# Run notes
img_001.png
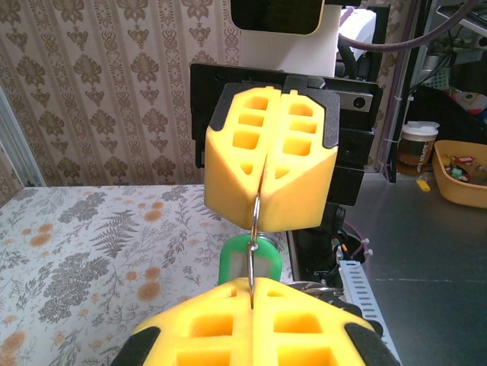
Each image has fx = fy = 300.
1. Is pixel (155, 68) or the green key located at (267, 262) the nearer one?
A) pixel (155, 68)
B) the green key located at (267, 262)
B
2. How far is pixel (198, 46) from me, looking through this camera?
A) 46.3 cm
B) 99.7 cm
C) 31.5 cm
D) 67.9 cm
D
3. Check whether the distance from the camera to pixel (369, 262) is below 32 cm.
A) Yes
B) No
B
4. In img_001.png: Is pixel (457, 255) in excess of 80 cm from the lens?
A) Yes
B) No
B
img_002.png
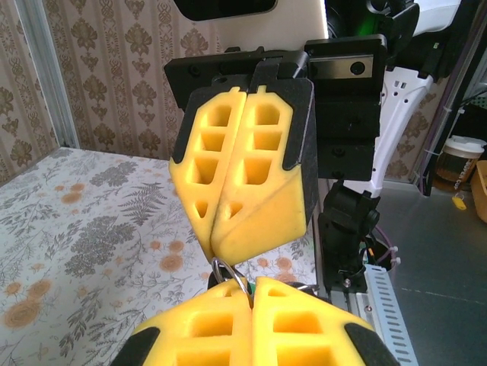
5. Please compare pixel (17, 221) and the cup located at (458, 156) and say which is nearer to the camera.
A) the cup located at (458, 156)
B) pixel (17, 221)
B
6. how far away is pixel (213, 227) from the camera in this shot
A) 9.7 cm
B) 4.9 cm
A
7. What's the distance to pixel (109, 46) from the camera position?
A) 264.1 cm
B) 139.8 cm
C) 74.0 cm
C
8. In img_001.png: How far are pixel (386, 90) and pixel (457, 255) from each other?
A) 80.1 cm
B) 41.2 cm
B
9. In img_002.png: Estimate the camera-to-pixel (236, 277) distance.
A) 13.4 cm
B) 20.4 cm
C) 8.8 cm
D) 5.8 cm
C
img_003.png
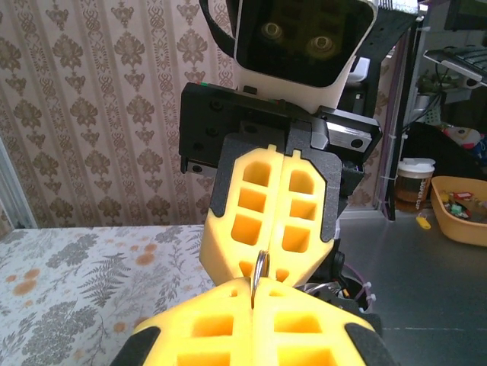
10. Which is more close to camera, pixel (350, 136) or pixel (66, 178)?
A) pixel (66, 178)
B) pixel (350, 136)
B
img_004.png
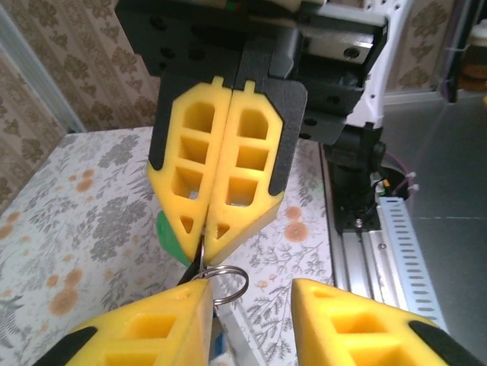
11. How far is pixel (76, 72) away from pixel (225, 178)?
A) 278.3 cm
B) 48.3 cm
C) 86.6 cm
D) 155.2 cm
C
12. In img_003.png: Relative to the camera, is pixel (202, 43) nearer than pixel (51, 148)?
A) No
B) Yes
B
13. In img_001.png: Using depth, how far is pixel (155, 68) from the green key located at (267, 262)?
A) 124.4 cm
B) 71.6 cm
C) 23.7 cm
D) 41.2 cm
B
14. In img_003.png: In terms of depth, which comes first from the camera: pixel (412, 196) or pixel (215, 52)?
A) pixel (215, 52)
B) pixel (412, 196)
A
